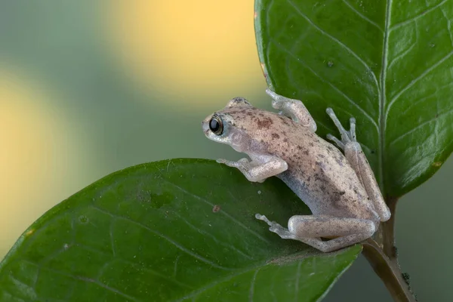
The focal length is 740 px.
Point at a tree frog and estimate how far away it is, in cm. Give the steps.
Pixel: (304, 169)
Endpoints: (227, 104), (375, 229)
Size in the image = √((375 - 227)² + (229 - 104)²) = 194 px
True size ≈ 3.0 cm
Depth = focal length · true size / size in the image = 740 · 3.0 / 194 = 11.4 cm
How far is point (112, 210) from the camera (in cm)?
9.6
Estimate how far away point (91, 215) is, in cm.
9.5
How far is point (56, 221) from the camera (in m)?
0.094
